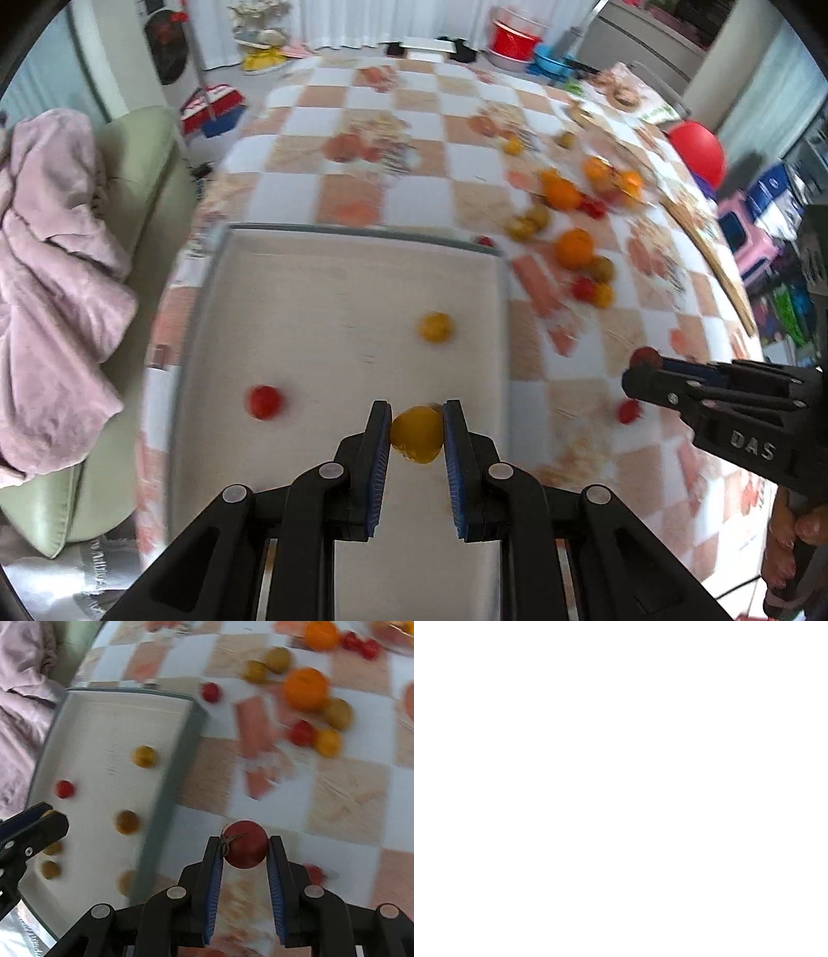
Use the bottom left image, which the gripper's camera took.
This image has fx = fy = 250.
the point at x=236, y=856 z-depth:
0.112 meters
depth of the red tomato @ x=245, y=844:
0.111 meters
3D distance between the point at x=335, y=673 and the red tomato @ x=245, y=844:
0.184 meters
the point at x=236, y=856–the point at x=364, y=741 distance:
0.145 meters
measured depth of the point at x=233, y=799:
0.205 meters
the point at x=177, y=659 vs the point at x=335, y=673 farther:
The point at x=177, y=659
